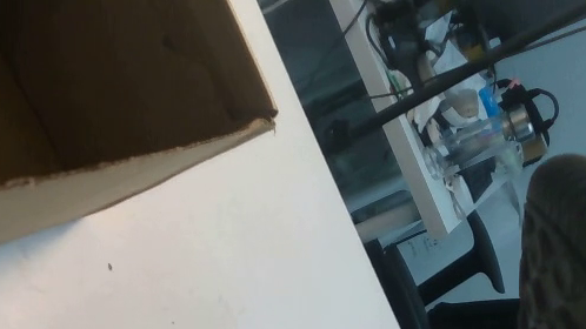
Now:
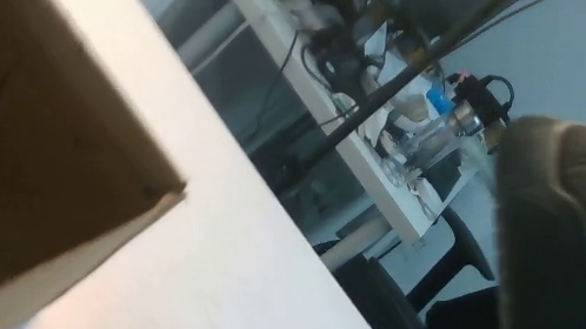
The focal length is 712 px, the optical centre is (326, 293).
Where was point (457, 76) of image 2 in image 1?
[507, 82]
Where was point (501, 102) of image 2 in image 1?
[544, 118]
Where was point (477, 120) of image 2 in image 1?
[530, 127]
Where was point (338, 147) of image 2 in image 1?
[386, 125]
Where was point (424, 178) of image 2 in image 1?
[460, 175]
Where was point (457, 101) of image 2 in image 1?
[504, 106]
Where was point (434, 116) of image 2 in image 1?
[483, 116]
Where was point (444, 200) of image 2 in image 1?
[475, 202]
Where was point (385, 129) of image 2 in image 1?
[434, 118]
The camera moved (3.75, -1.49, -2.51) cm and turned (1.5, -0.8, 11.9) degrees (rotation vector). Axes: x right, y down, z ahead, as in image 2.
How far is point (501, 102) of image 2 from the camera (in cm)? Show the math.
Same point in image 1: (544, 118)
Lens distortion: small
Without the rotation = (544, 118) rotated by (-1.5, 0.8, -11.9) degrees = (514, 95)
Shift in x = 514 - 501 = 13 px
Pixels from centre = 514 - 326 = 188 px
Depth = (focal length * move right - pixels from centre * move ahead) / shift = (712 * 3.75 - 188 * (-2.51)) / 13 = (2670 - (-471.88)) / 13 = 3141.88 / 13 = 241.7 cm
